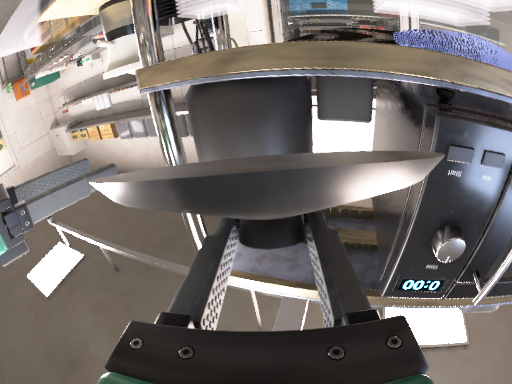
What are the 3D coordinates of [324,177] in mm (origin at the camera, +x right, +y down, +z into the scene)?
(15, -3, 52)

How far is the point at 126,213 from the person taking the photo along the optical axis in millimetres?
2394

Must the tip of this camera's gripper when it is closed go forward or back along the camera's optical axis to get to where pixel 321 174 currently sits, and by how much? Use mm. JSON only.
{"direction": "back", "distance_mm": 116}

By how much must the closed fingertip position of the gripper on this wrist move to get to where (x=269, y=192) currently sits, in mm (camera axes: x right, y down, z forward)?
(-8, -18, -112)

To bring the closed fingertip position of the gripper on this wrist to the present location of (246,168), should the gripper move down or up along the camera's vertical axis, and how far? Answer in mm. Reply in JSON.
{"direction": "up", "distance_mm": 24}

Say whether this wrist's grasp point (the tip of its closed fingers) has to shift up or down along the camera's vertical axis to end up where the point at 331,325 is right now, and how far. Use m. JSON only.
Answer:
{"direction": "down", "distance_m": 0.028}

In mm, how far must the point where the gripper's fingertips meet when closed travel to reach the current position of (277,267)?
413

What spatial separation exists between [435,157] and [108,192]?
108mm

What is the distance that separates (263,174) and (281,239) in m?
0.09

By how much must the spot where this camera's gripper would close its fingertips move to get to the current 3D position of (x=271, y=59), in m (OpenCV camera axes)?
(0.006, -0.167, 0.077)

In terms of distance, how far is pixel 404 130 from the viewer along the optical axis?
267 mm

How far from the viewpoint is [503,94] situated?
0.16 m

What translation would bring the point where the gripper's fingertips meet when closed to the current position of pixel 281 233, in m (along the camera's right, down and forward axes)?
(0.003, 0.005, -0.033)

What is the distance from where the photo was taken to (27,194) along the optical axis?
6.82 inches

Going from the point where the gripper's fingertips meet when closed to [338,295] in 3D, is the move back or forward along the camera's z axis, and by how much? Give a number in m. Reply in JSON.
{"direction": "back", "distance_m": 0.089}

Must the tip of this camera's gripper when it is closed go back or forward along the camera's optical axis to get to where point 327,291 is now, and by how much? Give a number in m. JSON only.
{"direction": "back", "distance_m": 0.085}

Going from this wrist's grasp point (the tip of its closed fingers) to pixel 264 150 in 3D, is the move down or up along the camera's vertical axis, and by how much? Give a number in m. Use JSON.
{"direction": "up", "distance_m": 0.072}

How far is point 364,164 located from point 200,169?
2.06 inches

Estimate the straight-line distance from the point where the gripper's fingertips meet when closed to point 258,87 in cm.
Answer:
18.0

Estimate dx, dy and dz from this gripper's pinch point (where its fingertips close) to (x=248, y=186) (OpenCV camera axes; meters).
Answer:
(-0.013, -0.019, -0.114)
